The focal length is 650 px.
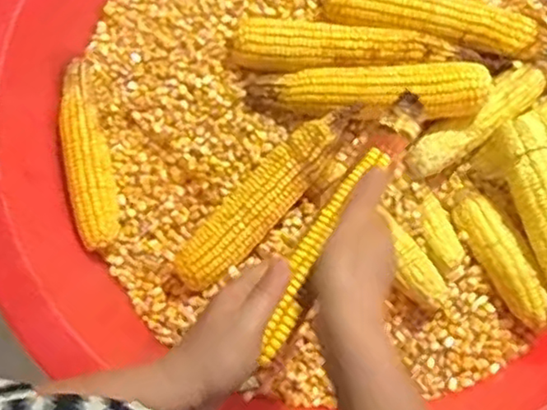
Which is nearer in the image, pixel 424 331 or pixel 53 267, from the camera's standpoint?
pixel 53 267

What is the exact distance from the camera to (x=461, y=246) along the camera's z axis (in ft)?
2.118

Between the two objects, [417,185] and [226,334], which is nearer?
[226,334]

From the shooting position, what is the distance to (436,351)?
639 mm

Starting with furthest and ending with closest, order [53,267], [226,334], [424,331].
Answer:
1. [424,331]
2. [53,267]
3. [226,334]

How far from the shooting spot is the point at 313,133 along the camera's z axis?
24.15 inches

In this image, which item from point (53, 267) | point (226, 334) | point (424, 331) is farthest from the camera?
point (424, 331)

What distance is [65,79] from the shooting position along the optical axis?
68.8cm

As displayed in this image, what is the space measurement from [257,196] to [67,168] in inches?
7.91

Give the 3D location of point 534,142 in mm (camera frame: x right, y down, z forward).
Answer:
(248, -60, 609)

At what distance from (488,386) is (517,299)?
8.8 centimetres

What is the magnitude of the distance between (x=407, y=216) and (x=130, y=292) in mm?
300

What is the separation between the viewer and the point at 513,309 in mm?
623

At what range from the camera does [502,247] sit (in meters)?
0.629

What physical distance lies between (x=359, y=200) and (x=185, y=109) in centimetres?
30.5

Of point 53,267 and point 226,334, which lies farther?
point 53,267

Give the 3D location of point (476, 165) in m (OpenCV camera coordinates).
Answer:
(0.213, -0.042, 0.675)

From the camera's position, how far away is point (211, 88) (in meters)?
0.686

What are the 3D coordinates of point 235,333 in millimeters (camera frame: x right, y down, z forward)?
(-25, 84, 420)

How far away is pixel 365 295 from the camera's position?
0.419 metres

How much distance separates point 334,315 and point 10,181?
0.333 metres

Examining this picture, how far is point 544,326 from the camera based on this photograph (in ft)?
2.013

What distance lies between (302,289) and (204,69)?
0.329 m
